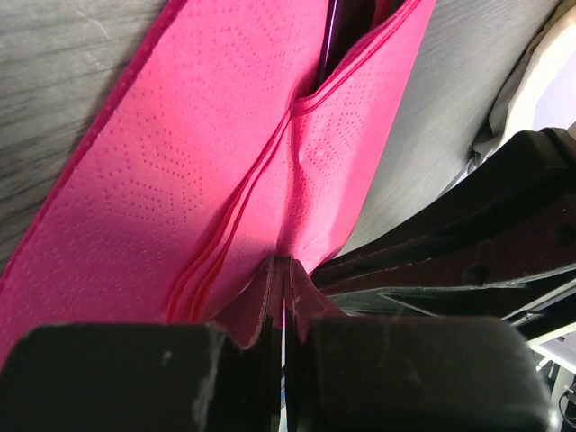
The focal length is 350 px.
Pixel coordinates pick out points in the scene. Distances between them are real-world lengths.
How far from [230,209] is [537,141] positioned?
4.74 inches

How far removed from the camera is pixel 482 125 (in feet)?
1.47

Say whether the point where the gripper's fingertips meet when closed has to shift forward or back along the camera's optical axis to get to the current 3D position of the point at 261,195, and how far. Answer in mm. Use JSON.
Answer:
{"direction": "back", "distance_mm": 42}

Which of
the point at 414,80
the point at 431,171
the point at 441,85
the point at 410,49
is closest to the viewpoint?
the point at 410,49

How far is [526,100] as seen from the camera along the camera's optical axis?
399mm

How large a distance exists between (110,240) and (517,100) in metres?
0.45

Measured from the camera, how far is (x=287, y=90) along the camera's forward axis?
0.09m

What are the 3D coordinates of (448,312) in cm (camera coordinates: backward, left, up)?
(-17.1, -7.8, -4.6)

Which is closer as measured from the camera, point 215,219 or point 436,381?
point 436,381

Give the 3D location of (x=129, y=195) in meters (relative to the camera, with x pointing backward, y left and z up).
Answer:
(-0.072, 0.032, 0.005)

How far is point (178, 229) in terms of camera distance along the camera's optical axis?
89 millimetres

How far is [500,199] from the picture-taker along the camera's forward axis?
140 mm

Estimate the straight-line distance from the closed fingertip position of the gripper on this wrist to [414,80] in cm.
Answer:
10.6

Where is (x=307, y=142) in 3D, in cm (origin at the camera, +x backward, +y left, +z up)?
(-10.6, -0.6, 2.3)

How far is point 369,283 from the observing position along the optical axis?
164mm

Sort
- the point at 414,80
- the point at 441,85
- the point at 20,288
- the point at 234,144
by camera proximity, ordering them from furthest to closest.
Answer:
the point at 441,85 → the point at 414,80 → the point at 234,144 → the point at 20,288

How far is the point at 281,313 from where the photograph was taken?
9.2 cm

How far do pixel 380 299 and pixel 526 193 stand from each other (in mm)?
77

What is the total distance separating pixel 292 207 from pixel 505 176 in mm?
88

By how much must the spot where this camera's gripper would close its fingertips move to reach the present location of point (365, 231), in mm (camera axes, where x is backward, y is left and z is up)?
(-117, -61, 8)

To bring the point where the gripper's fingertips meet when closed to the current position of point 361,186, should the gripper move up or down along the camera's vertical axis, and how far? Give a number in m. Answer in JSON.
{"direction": "up", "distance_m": 0.031}

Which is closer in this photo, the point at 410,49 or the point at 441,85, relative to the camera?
the point at 410,49

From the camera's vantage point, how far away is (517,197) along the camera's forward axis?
0.453ft

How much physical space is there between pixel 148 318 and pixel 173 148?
52 millimetres

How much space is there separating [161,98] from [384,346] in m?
0.06

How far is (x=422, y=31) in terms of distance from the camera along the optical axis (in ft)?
0.36

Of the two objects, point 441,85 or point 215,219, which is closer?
point 215,219
